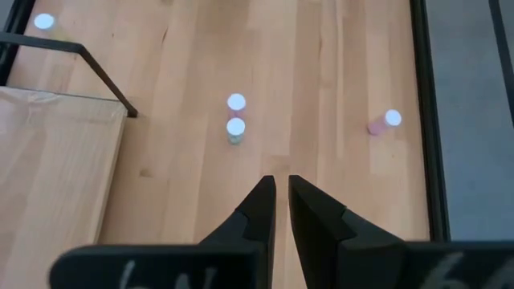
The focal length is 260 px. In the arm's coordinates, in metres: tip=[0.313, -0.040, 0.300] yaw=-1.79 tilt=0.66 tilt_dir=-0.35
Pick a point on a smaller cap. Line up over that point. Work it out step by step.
Smaller cap: pixel (236, 124)
Where the gripper would land: (241, 213)
Error right in the image ≈ -0.013 m
Error up in the image ≈ 0.121 m
Image right, in the arm's axes = (cos(yaw), sin(yaw)) = (cos(-1.79), sin(-1.79)) = (-0.217, -0.976)
Image up, in the arm's axes = (-sin(yaw), cos(yaw)) = (0.976, -0.217)
Move = error right × image right + error up × image up = -0.013 × (-0.217, -0.976) + 0.121 × (0.976, -0.217) = (0.121, -0.014) m
New position = tip + move = (0.313, -0.040) + (0.121, -0.014) = (0.434, -0.054) m
Distance to move = √(0.121² + (-0.014)²) = 0.122 m
Lined up already (within 0.02 m)? 0.122 ≥ 0.02, so no
